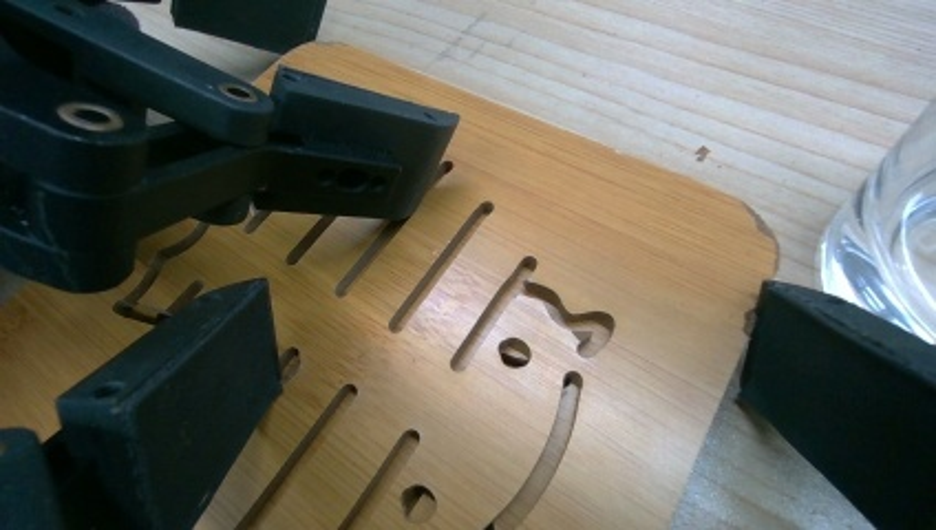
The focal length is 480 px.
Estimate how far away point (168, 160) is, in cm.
6.4
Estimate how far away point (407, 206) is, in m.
0.093
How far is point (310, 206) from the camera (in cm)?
8.0
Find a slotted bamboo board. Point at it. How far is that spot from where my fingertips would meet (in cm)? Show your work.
Where the fingertips would meet: pixel (504, 292), depth ≈ 11.2 cm
Slotted bamboo board: pixel (515, 414), depth ≈ 8.8 cm
Ahead = object depth - fingertip depth = 8.8 - 11.2 = -2.4 cm
Right of the fingertips ≈ 0.0 cm
Down from the fingertips ≈ 2.1 cm
Distance = √(ahead² + right² + down²) = √((-2.4)² + 0.0² + 2.1²) = 3.2 cm
